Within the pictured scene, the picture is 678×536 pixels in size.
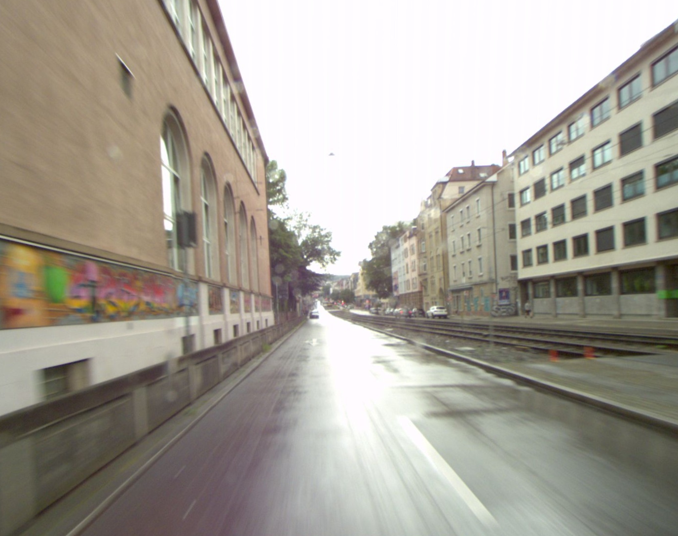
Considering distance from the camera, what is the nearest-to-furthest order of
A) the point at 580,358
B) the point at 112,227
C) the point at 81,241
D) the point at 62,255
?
the point at 62,255
the point at 81,241
the point at 112,227
the point at 580,358

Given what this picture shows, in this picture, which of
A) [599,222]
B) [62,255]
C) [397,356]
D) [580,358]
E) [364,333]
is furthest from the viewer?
[599,222]

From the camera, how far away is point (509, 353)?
12.2 m

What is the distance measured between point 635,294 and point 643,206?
5623 millimetres

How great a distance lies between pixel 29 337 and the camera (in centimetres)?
612

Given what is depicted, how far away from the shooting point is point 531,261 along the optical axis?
147 ft

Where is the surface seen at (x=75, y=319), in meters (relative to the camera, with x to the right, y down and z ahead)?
(-4.46, 0.87, 7.27)

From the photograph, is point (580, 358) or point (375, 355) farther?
point (375, 355)

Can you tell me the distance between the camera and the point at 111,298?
8606 millimetres

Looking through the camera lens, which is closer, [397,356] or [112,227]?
[112,227]

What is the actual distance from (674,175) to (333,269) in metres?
53.1

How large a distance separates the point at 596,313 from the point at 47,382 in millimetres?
36838

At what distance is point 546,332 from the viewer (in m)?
19.9

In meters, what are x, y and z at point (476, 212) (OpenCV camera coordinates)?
(15.83, -6.10, 54.34)

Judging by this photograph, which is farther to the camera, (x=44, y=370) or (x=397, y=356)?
(x=397, y=356)

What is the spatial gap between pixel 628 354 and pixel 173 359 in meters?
11.4

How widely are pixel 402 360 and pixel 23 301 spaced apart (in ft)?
28.8

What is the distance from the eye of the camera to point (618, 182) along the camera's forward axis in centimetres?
3253

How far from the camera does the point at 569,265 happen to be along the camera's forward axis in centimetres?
3843

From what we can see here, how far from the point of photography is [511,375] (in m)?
9.19

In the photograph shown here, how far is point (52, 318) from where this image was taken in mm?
6634

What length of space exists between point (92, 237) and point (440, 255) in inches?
2541

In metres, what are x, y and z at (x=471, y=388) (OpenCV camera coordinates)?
(2.31, 2.14, 7.88)
